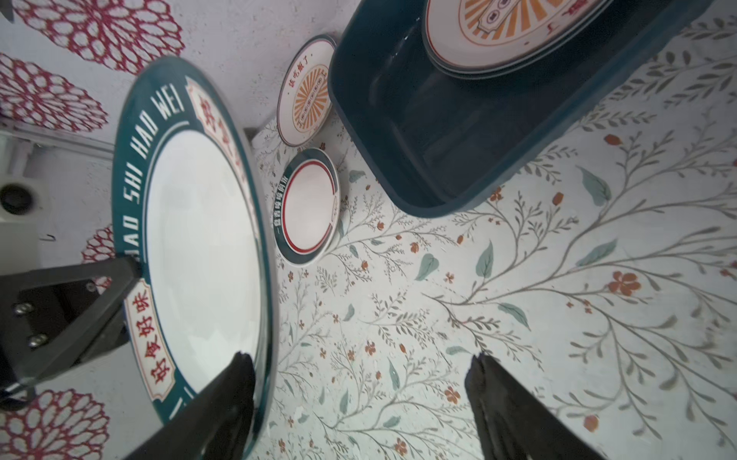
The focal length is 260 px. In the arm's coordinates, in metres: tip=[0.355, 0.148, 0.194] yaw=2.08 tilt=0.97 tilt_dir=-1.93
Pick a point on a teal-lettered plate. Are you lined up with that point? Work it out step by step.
Teal-lettered plate: pixel (190, 219)
Going straight down, the gripper lands at: (505, 319)
Error right in the image ~ -0.100 m
Error up in the image ~ 0.063 m
Image right, in the arm's axes = (cos(yaw), sin(yaw)) = (cos(2.08), sin(2.08)) = (-0.487, 0.873)
Image up, in the arm's axes = (-sin(yaw), cos(yaw)) = (-0.873, -0.487)
Move = error right * image right + error up * image up = -0.100 * (-0.487, 0.873) + 0.063 * (-0.873, -0.487) = (-0.006, -0.118) m
Target = tip + move = (0.355, 0.148) + (-0.006, -0.118) = (0.349, 0.030) m
Length of the move = sqrt((-0.006)**2 + (-0.118)**2) = 0.118 m
Lined up (within 0.02 m)? 0.118 >= 0.02, so no
